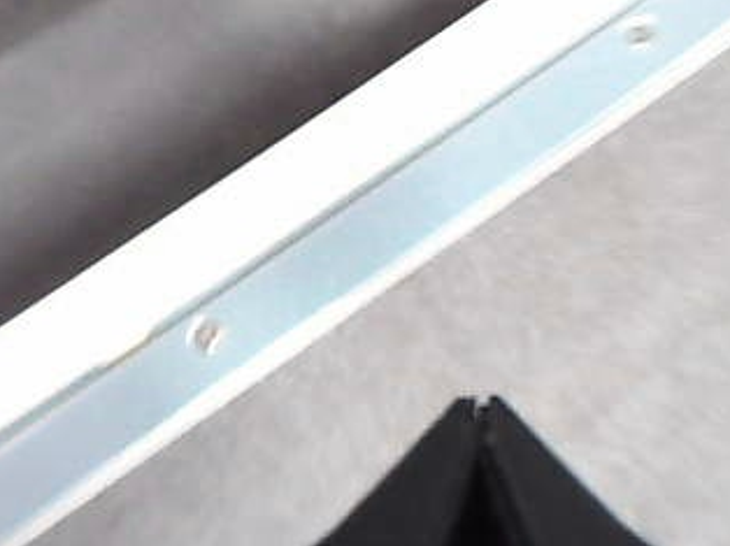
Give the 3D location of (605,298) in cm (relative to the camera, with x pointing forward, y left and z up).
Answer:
(28.9, -6.7, -0.7)

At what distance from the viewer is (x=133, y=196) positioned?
0.925 ft

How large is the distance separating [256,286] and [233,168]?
57 mm

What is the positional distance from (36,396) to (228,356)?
4.1 centimetres

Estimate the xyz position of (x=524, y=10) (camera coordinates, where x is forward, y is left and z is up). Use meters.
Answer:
(0.244, -0.037, 0.062)

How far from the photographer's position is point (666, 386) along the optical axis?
0.289 m

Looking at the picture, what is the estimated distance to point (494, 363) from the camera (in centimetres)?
28.7

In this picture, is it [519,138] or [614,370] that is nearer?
[519,138]

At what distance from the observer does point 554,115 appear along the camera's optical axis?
0.791 feet

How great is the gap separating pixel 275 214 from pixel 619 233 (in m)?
0.104

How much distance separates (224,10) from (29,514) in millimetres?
135

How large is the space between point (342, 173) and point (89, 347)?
0.217ft

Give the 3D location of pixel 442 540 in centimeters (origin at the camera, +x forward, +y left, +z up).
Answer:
(9.6, -0.7, -2.4)

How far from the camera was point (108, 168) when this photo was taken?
28.2 cm

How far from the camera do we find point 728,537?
28.9 cm

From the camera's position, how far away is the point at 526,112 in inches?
9.50

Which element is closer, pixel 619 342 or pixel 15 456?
pixel 15 456

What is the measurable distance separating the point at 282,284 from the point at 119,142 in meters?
0.073

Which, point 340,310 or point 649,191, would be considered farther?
point 649,191

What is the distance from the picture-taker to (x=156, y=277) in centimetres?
23.8

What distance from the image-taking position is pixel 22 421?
23.5 centimetres
